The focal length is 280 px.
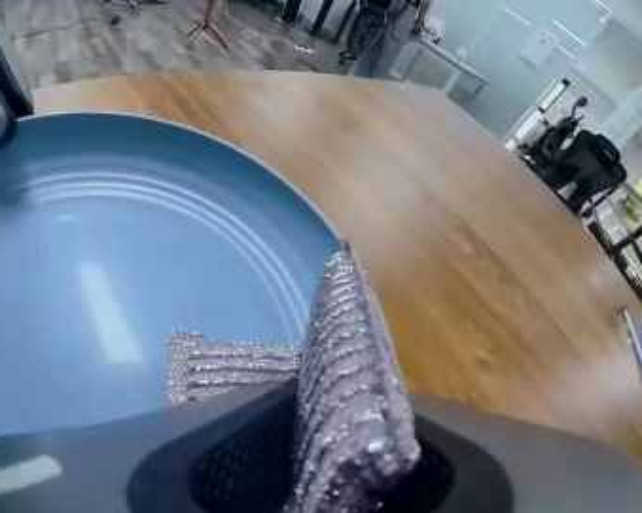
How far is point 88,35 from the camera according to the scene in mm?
1577

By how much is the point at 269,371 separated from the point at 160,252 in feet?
0.259

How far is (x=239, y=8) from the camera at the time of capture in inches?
122.58

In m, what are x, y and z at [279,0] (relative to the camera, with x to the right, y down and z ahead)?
(-0.696, -4.175, 3.679)

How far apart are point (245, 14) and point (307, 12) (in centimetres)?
118.7

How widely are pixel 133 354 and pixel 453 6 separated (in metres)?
4.336

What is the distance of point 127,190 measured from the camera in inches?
5.36

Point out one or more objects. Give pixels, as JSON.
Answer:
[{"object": "plate", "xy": [40, 281]}, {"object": "scrubber", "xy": [336, 402]}]

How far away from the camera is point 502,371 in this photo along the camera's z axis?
18.1cm

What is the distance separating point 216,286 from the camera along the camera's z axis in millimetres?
134

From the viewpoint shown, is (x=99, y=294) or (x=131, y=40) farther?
(x=131, y=40)

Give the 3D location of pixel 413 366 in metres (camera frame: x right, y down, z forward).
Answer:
(0.054, 0.064, 0.157)

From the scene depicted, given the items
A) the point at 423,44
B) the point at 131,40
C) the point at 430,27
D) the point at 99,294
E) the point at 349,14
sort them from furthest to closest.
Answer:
the point at 349,14 → the point at 430,27 → the point at 423,44 → the point at 131,40 → the point at 99,294

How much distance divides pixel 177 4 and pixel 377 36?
254.1cm

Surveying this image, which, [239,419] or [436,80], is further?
[436,80]

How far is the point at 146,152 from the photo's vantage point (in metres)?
0.138

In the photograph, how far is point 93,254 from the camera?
4.74 inches

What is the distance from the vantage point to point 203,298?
13.0 centimetres
